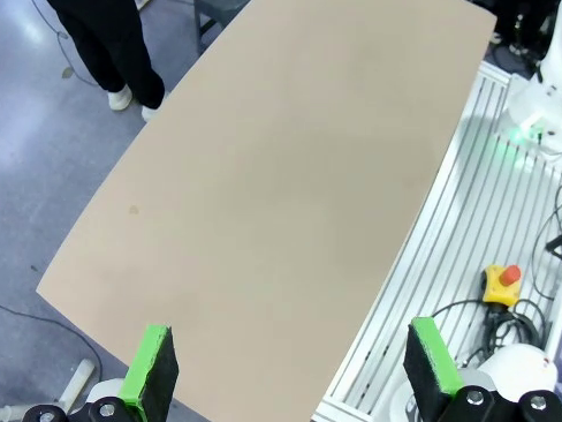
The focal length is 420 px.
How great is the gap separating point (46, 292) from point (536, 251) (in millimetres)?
1117

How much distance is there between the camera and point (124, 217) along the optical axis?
2.652ft

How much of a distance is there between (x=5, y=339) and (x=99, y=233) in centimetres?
134.3

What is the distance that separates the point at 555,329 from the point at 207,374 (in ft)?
2.43

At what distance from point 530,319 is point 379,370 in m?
0.37

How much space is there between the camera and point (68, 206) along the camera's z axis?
5.934ft

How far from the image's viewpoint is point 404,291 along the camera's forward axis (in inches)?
34.40

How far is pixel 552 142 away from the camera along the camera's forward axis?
935 millimetres

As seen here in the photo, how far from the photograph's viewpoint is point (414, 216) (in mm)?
783

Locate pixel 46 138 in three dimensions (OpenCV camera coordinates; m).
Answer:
(-1.239, -0.383, 1.952)

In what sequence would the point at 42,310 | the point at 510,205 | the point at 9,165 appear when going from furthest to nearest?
the point at 9,165, the point at 42,310, the point at 510,205

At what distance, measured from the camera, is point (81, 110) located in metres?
2.00

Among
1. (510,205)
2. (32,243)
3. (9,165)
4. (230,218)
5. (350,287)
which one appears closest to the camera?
(350,287)

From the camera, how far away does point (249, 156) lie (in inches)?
33.15

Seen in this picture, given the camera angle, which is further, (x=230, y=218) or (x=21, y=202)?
(x=21, y=202)

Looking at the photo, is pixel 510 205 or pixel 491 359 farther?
pixel 510 205

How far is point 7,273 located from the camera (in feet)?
5.61

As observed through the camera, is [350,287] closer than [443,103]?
Yes

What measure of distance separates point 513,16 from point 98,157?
7.388ft

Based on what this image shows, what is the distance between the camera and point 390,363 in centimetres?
81.9

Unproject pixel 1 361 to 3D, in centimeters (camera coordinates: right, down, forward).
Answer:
(-131.4, 69.6, 156.2)

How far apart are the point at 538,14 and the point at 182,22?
6.350 ft

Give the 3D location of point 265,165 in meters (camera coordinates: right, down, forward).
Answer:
(-0.031, -0.091, 0.834)
